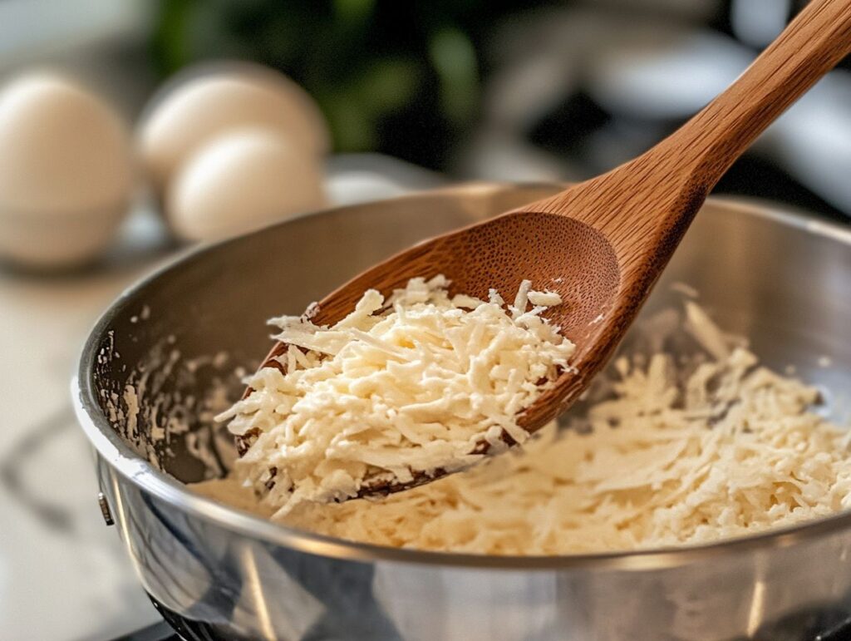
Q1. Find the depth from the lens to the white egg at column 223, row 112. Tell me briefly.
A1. Somewhere near 479 millimeters.

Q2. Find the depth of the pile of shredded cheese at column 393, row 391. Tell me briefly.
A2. Somewhere near 283 millimeters.

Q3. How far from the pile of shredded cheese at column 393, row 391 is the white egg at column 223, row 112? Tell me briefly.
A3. Just about 219 millimeters.

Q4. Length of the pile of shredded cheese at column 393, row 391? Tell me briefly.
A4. 65 millimeters or so.

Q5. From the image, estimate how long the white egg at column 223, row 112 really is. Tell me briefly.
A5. 56 millimeters end to end.

